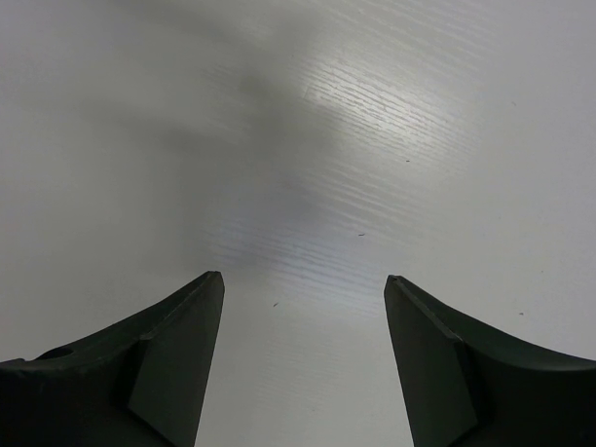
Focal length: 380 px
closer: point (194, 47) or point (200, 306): point (200, 306)
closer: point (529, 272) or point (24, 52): point (24, 52)
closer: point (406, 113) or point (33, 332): point (406, 113)
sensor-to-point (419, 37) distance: 18.3 cm
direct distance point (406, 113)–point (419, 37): 3.6 cm
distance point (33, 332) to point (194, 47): 19.4 cm
